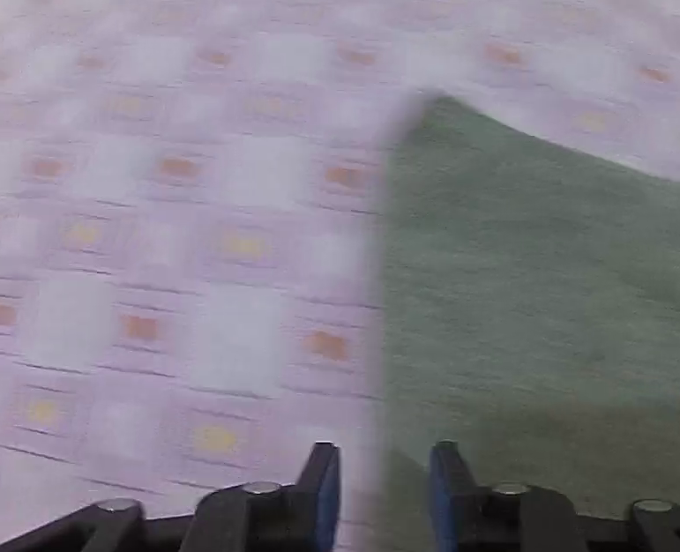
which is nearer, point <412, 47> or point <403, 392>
point <403, 392>

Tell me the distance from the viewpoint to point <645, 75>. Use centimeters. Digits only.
34.4

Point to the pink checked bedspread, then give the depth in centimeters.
<71, 225>, 32.5 cm

